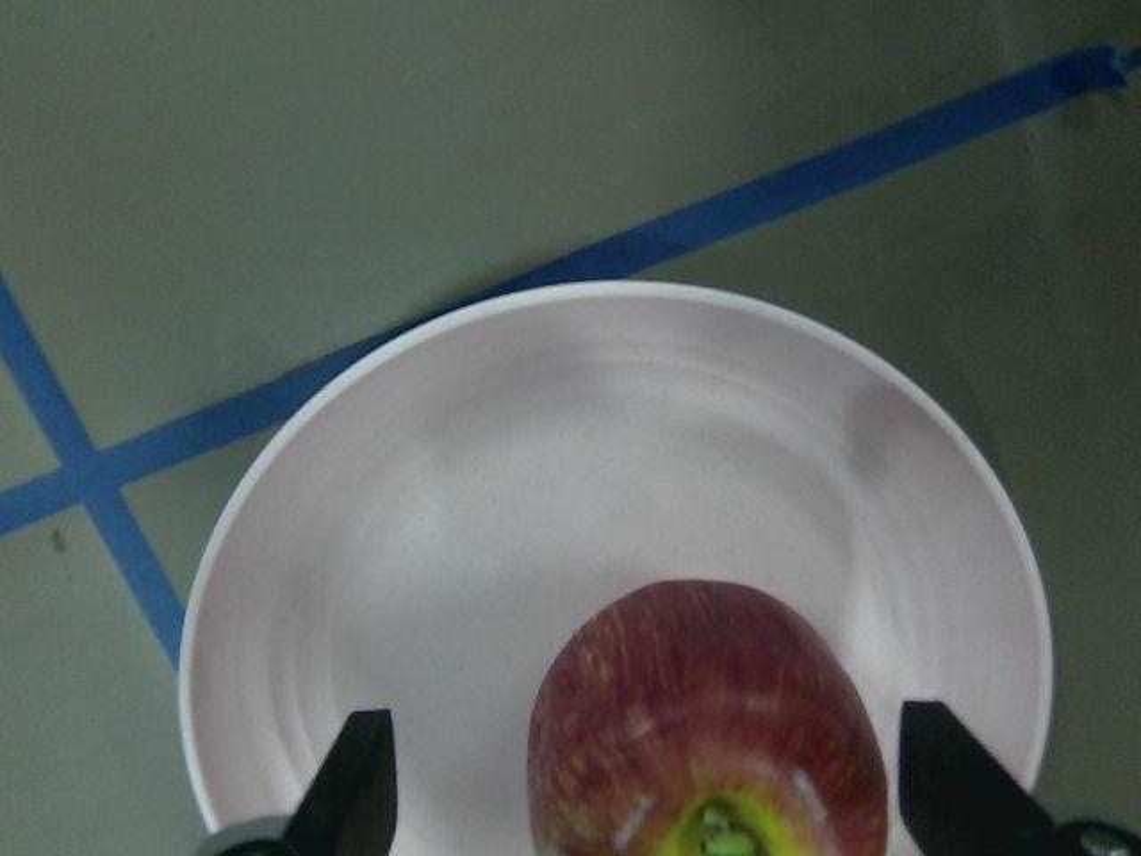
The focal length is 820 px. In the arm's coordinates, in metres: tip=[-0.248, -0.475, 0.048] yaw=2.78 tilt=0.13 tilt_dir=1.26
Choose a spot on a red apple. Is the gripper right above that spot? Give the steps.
Red apple: pixel (699, 721)
Spot straight below the gripper: (639, 726)
Gap right in the picture ≈ 0.009 m
Gap up in the picture ≈ 0.010 m
Picture right, in the arm's axes = (cos(yaw), sin(yaw)) = (cos(2.78), sin(2.78)) = (-0.935, 0.354)
Picture up, in the arm's axes = (-sin(yaw), cos(yaw)) = (-0.354, -0.935)
Move = gap right · picture right + gap up · picture up = 0.009 · (-0.935, 0.354) + 0.010 · (-0.354, -0.935) = (-0.012, -0.006) m
Target = tip + move = (-0.248, -0.475) + (-0.012, -0.006) = (-0.260, -0.481) m
Length of the move = √((-0.012)² + (-0.006)²) = 0.013 m
Lined up (within 0.02 m)? 0.013 < 0.02, so yes
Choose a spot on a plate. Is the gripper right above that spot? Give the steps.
Plate: pixel (560, 446)
Spot straight below the gripper: (639, 726)
Gap right in the picture ≈ -0.016 m
Gap up in the picture ≈ 0.044 m
Picture right, in the arm's axes = (cos(yaw), sin(yaw)) = (cos(2.78), sin(2.78)) = (-0.935, 0.354)
Picture up, in the arm's axes = (-sin(yaw), cos(yaw)) = (-0.354, -0.935)
Move = gap right · picture right + gap up · picture up = -0.016 · (-0.935, 0.354) + 0.044 · (-0.354, -0.935) = (-0.001, -0.047) m
Target = tip + move = (-0.248, -0.475) + (-0.001, -0.047) = (-0.249, -0.522) m
Length of the move = √((-0.001)² + (-0.047)²) = 0.047 m
Lined up (within 0.02 m)? 0.047 ≥ 0.02, so no
